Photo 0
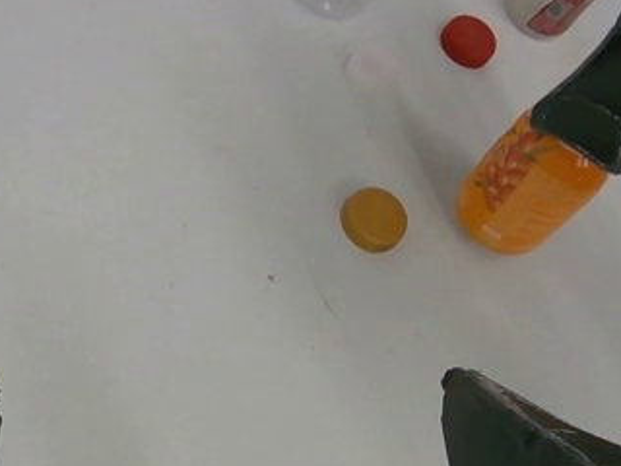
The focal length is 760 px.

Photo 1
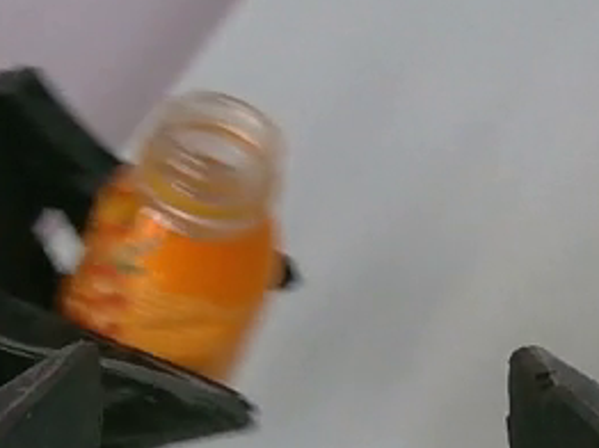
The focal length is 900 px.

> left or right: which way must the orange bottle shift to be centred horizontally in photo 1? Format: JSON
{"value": "right"}
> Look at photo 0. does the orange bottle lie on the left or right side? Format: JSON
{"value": "right"}
